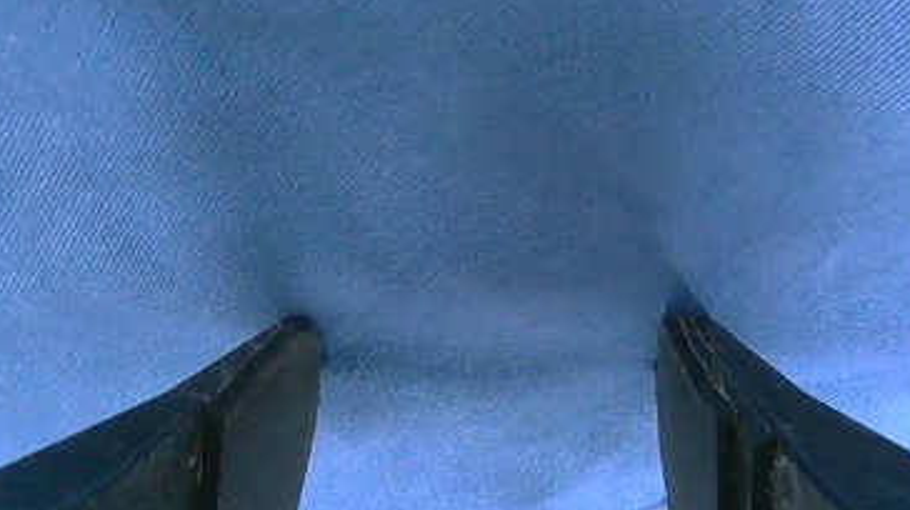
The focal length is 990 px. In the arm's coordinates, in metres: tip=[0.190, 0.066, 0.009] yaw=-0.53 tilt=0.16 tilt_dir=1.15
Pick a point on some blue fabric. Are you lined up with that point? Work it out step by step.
Blue fabric: pixel (891, 18)
Where the gripper would land: (485, 332)
Error right in the image ≈ 0.045 m
Error up in the image ≈ 0.059 m
Image right, in the arm's axes = (cos(yaw), sin(yaw)) = (cos(-0.53), sin(-0.53)) = (0.863, -0.506)
Image up, in the arm's axes = (-sin(yaw), cos(yaw)) = (0.506, 0.863)
Move = error right × image right + error up × image up = 0.045 × (0.863, -0.506) + 0.059 × (0.506, 0.863) = (0.069, 0.028) m
Target = tip + move = (0.190, 0.066) + (0.069, 0.028) = (0.259, 0.094) m
Length of the move = √(0.069² + 0.028²) = 0.074 m
Lined up (within 0.02 m)? 0.074 ≥ 0.02, so no
